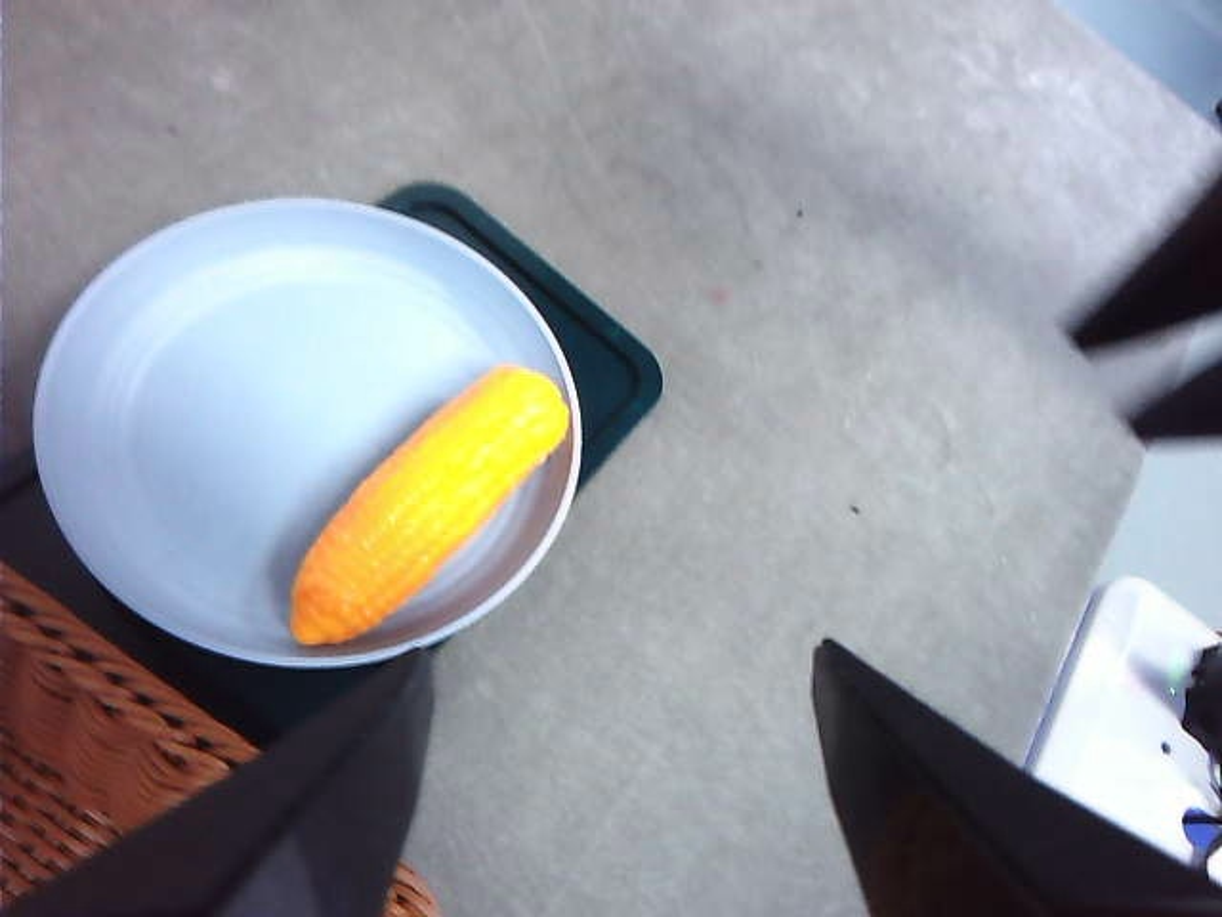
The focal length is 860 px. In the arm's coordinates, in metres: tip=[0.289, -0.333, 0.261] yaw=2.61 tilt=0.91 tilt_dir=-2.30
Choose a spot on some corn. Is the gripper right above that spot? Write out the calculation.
Corn: pixel (422, 505)
Going straight down, the gripper lands at: (471, 854)
Gap right in the picture: about -0.033 m
Gap up in the picture: about 0.114 m
Picture right, in the arm's axes = (cos(yaw), sin(yaw)) = (cos(2.61), sin(2.61)) = (-0.862, 0.507)
Picture up, in the arm's axes = (-sin(yaw), cos(yaw)) = (-0.507, -0.862)
Move = gap right * picture right + gap up * picture up = -0.033 * (-0.862, 0.507) + 0.114 * (-0.507, -0.862) = (-0.029, -0.115) m
Target = tip + move = (0.289, -0.333) + (-0.029, -0.115) = (0.260, -0.448) m
Length of the move = sqrt((-0.029)^2 + (-0.115)^2) = 0.119 m
Lined up (within 0.02 m)? 0.119 >= 0.02, so no
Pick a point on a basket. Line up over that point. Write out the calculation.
Basket: pixel (104, 746)
Going straight down, the gripper lands at: (471, 854)
Gap right in the picture: about -0.117 m
Gap up in the picture: about 0.023 m
Picture right, in the arm's axes = (cos(yaw), sin(yaw)) = (cos(2.61), sin(2.61)) = (-0.862, 0.507)
Picture up, in the arm's axes = (-sin(yaw), cos(yaw)) = (-0.507, -0.862)
Move = gap right * picture right + gap up * picture up = -0.117 * (-0.862, 0.507) + 0.023 * (-0.507, -0.862) = (0.089, -0.079) m
Target = tip + move = (0.289, -0.333) + (0.089, -0.079) = (0.378, -0.412) m
Length of the move = sqrt(0.089^2 + (-0.079)^2) = 0.119 m
Lined up before the move (within 0.02 m)? 0.119 >= 0.02, so no
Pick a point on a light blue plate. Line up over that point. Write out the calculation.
Light blue plate: pixel (243, 363)
Going straight down, the gripper lands at: (471, 854)
Gap right in the picture: about -0.113 m
Gap up in the picture: about 0.185 m
Picture right, in the arm's axes = (cos(yaw), sin(yaw)) = (cos(2.61), sin(2.61)) = (-0.862, 0.507)
Picture up, in the arm's axes = (-sin(yaw), cos(yaw)) = (-0.507, -0.862)
Move = gap right * picture right + gap up * picture up = -0.113 * (-0.862, 0.507) + 0.185 * (-0.507, -0.862) = (0.004, -0.217) m
Target = tip + move = (0.289, -0.333) + (0.004, -0.217) = (0.293, -0.550) m
Length of the move = sqrt(0.004^2 + (-0.217)^2) = 0.217 m
Lined up before the move (within 0.02 m)? 0.217 >= 0.02, so no
